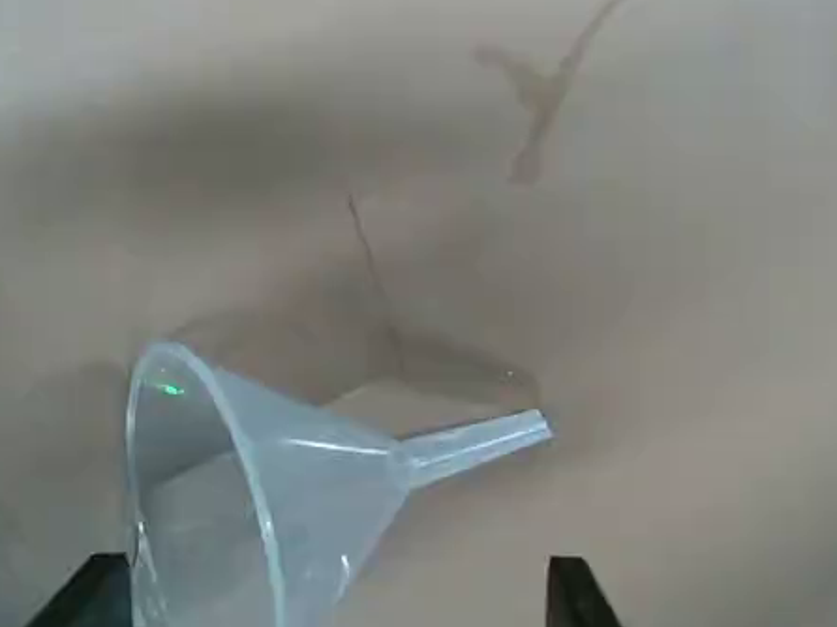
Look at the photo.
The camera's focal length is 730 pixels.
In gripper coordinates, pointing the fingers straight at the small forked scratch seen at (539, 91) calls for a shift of 51 millimeters to the right and 113 millimeters up.
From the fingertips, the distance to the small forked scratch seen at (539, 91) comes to 140 millimeters.
